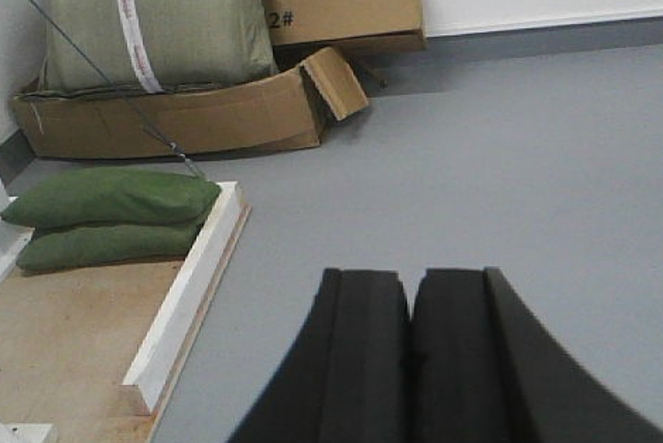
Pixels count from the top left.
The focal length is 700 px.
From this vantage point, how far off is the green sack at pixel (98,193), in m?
1.61 m.

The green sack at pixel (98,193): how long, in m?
0.46 m.

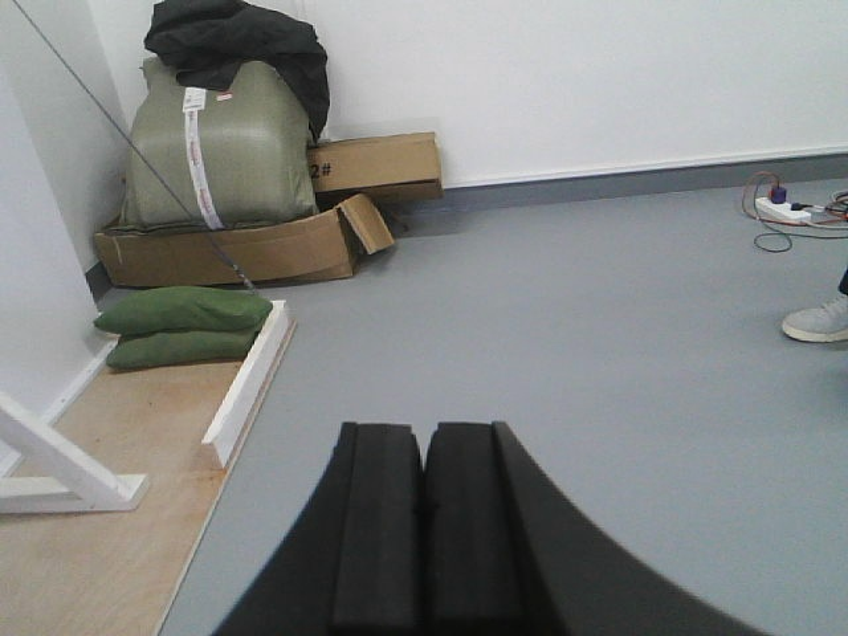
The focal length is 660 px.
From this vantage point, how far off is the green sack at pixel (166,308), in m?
1.84 m.

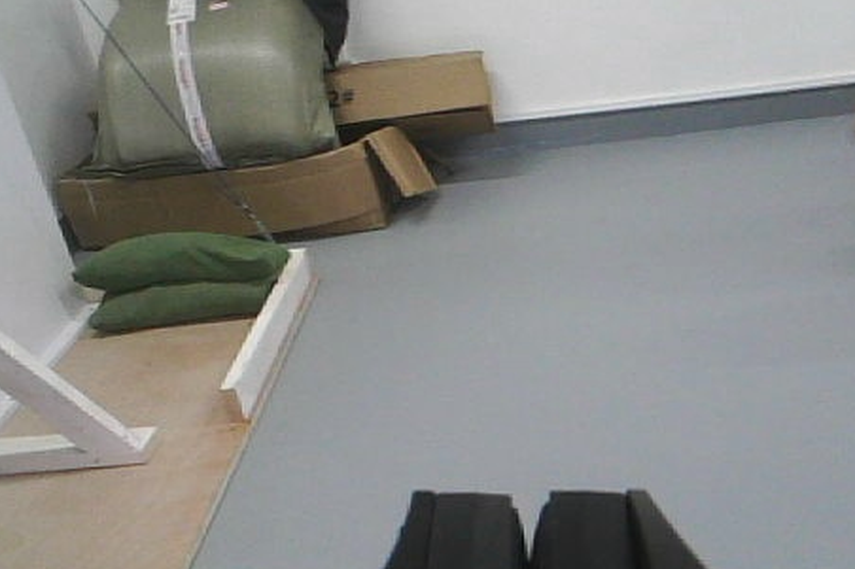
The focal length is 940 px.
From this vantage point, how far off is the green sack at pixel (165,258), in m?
2.18 m.

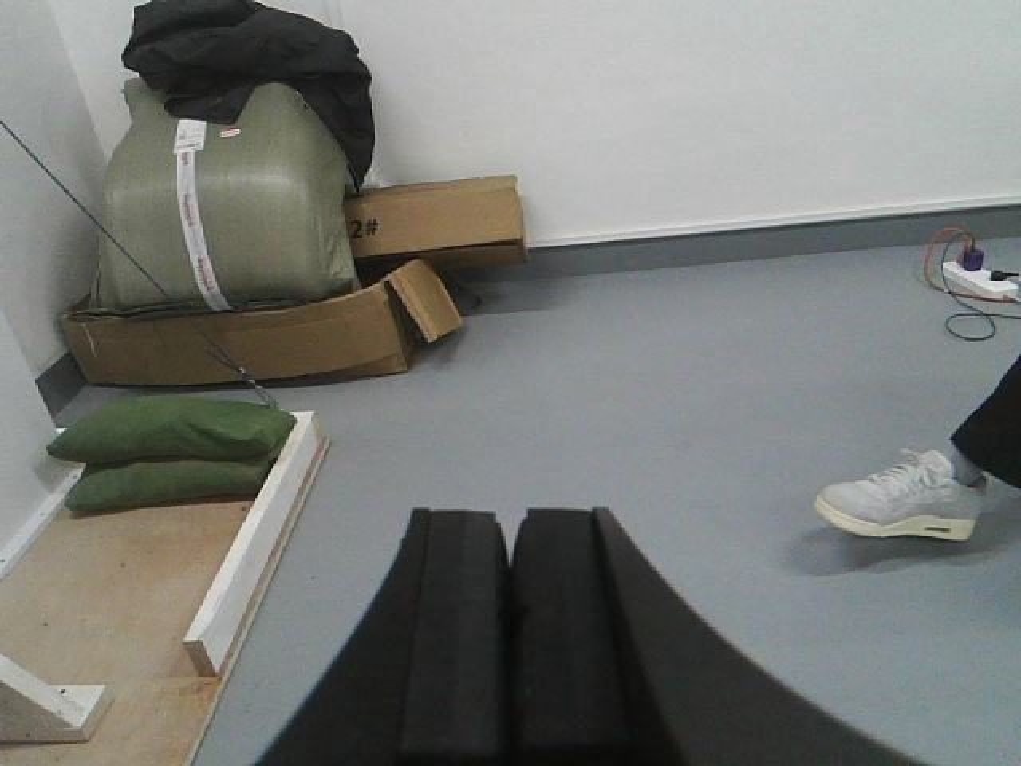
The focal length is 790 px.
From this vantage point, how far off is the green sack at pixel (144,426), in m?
1.61 m.

